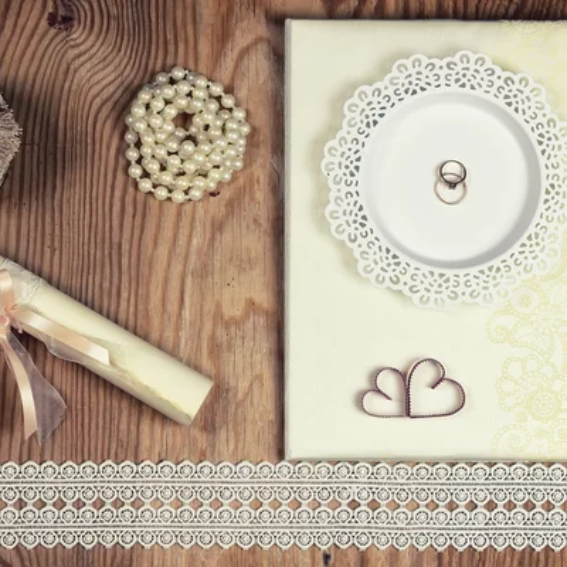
Query: Quick question, how long is the wooden double heart ornament in metres? Number only.
Result: 0.063
Query: the depth at the wooden double heart ornament in metres? Number only.
Result: 0.811
Query: The wooden double heart ornament at x=414, y=393 is how far from the cream ribbon bow at x=21, y=362 in metres? Number only.
Result: 0.244
Query: please estimate depth for the cream ribbon bow
In metres, please. Number only.
Result: 0.798
